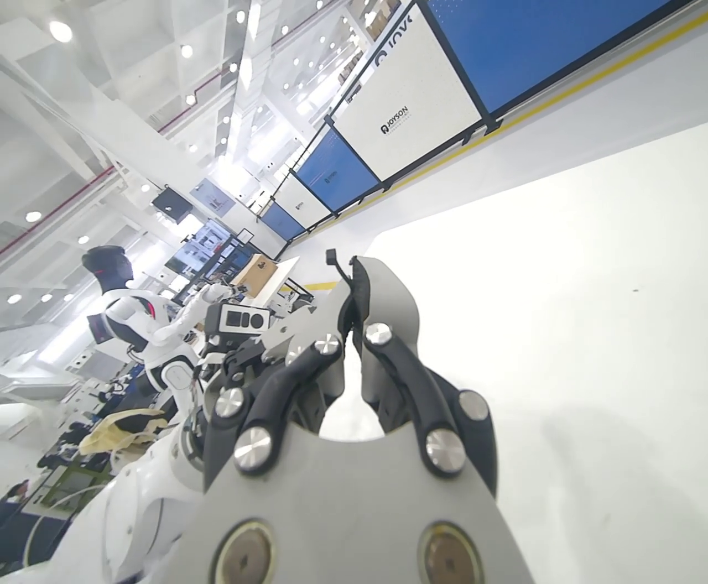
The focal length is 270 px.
**Question:** How much distance separates the camera from the brown box located at (259, 272)?
**Answer:** 171.1 cm.

**Question:** How much is the distance from the brown box located at (259, 272) to point (389, 386)?
**Answer:** 177.1 cm.

**Question:** What is the depth value of point (118, 71)?
**Answer:** 349.8 cm.

